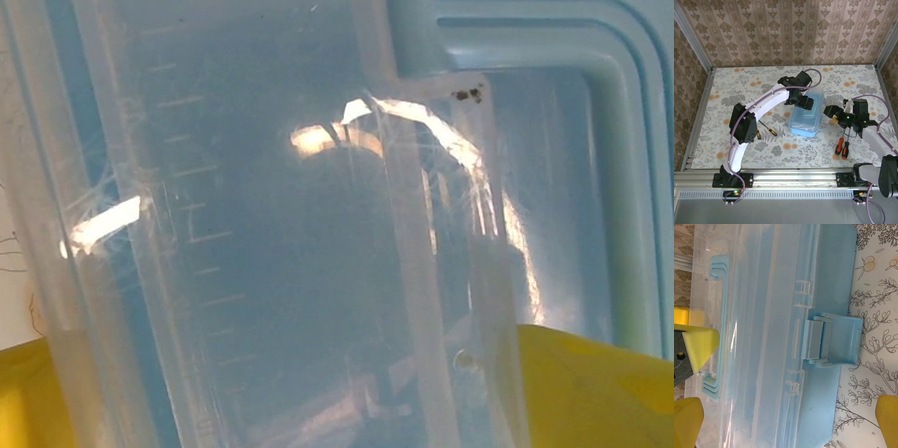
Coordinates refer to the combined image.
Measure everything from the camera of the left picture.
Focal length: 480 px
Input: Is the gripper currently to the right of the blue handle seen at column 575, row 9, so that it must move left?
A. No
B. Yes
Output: A.
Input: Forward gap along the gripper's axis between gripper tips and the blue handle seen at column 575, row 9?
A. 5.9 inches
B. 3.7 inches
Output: A.
